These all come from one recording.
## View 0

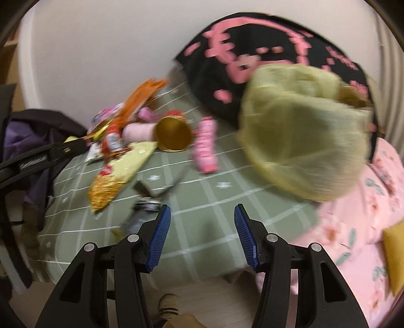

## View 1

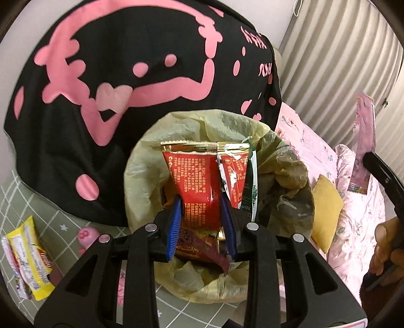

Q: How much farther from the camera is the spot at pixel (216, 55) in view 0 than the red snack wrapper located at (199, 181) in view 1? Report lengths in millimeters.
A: 210 mm.
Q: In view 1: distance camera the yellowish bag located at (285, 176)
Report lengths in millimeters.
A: 184 mm.
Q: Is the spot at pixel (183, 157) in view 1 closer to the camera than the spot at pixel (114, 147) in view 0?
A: Yes.
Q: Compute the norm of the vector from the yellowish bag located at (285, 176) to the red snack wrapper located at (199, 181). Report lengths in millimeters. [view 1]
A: 134 mm.
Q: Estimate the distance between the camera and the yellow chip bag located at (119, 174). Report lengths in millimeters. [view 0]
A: 210 mm.
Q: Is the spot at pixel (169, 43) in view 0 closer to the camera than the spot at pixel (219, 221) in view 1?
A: No.
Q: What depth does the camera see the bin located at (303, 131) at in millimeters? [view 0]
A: 148 mm.
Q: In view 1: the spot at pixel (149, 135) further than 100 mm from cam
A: Yes.
